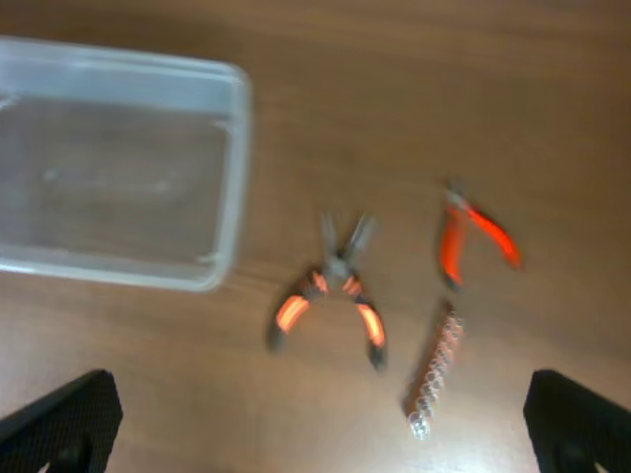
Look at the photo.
- Tell me the distance from the viewpoint to pixel <623, 206>.
Options: 73.8cm | 43.4cm | 125.6cm
- 43.4cm
- I need to know: is pixel <447, 319> over 100cm from the camera?
Options: No | Yes
- No
- What is the distance between the camera and pixel <469, 38>?
Options: 24.5cm | 13.5cm | 80.7cm | 44.5cm
- 44.5cm
- what depth is pixel <442, 82> at
Options: 25.1cm | 78.2cm | 44.3cm
- 44.3cm
- Looking at this photo, what's the depth of pixel <55, 233>?
Options: 44.5cm | 83.9cm
- 44.5cm
- How far is pixel <598, 80> from pixel <442, 82>?
Options: 9.4cm | 16.4cm
- 16.4cm
